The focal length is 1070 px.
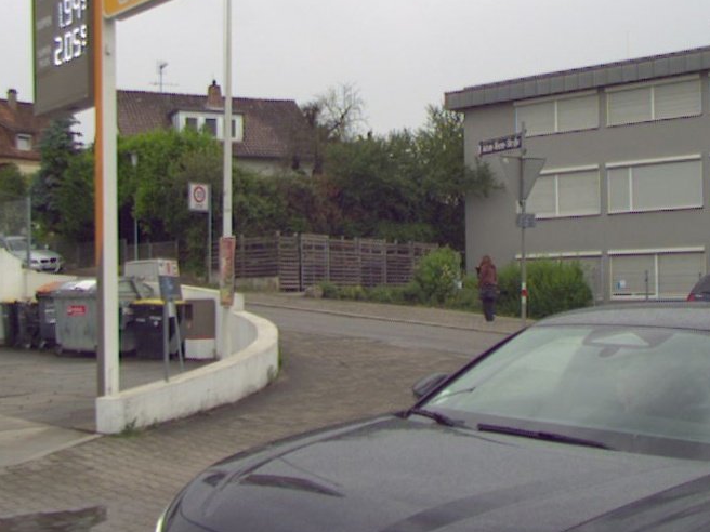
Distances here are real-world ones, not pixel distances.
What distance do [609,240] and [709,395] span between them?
122ft

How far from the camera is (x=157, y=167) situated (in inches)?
1471

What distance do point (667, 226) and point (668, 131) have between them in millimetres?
3328

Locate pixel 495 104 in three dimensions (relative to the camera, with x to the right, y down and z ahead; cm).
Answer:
(570, -637, 4440)

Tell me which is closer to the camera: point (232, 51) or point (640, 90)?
point (232, 51)

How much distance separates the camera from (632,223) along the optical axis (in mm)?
40528

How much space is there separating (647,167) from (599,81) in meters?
3.80

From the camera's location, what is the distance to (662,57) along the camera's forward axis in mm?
39319

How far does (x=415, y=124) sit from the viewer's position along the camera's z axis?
4699 cm

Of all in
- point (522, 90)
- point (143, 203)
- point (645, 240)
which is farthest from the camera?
point (522, 90)

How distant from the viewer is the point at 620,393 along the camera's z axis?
5.04 metres

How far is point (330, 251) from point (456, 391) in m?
37.5

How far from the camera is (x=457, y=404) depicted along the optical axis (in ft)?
15.4

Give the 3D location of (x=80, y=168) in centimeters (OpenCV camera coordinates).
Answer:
(-1036, -355, 4021)

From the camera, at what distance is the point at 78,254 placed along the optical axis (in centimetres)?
4325

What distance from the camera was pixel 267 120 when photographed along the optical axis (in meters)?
54.2

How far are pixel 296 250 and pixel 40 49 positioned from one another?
24190 mm

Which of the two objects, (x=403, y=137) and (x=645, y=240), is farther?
(x=403, y=137)

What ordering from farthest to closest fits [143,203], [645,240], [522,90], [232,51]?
[522,90] > [645,240] > [143,203] > [232,51]

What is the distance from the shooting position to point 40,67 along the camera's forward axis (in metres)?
11.4

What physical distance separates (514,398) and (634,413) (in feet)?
1.78

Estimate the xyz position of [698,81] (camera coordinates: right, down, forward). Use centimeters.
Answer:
(1230, -637, 3912)
